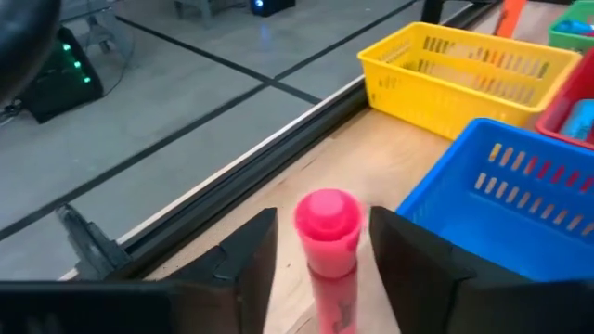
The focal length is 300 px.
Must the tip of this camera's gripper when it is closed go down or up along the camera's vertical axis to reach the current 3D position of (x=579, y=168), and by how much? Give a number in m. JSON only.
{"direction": "up", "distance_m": 0.020}

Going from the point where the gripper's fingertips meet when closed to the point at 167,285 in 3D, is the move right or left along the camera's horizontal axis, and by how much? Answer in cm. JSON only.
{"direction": "left", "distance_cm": 2.6}

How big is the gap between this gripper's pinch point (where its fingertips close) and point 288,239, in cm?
10.6

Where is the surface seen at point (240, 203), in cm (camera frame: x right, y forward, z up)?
(-4.5, 23.6, -2.6)

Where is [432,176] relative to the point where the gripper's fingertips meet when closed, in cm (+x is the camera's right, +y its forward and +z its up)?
(6.3, 5.4, 1.5)

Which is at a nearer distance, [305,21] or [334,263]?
[334,263]

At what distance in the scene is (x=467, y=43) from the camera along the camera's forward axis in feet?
0.99

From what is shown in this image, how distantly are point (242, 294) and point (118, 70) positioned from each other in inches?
119.96

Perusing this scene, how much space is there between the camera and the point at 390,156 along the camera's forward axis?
26.1 centimetres

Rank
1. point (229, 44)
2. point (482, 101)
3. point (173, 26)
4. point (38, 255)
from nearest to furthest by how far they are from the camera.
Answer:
point (482, 101) < point (38, 255) < point (229, 44) < point (173, 26)

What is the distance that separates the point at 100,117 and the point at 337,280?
2384mm

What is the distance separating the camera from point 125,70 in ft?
8.27

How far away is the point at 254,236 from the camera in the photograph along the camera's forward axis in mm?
80

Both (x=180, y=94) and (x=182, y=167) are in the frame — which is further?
(x=180, y=94)

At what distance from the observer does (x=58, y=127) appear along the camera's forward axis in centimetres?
196.3

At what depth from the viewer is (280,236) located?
212 millimetres

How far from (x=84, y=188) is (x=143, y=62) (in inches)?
60.68

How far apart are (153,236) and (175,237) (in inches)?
0.57

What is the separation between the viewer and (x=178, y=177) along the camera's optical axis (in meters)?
1.51

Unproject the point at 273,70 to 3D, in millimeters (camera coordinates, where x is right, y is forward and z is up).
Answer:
(-192, 2263, 745)

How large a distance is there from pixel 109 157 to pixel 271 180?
69.85 inches

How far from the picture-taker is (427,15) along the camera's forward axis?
515 millimetres

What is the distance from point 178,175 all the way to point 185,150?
0.644ft

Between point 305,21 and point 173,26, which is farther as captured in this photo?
point 173,26

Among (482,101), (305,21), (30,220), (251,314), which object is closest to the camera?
(251,314)

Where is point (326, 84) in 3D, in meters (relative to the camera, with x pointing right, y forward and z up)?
(0.186, 2.044, 0.578)

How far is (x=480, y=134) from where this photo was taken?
0.642 feet
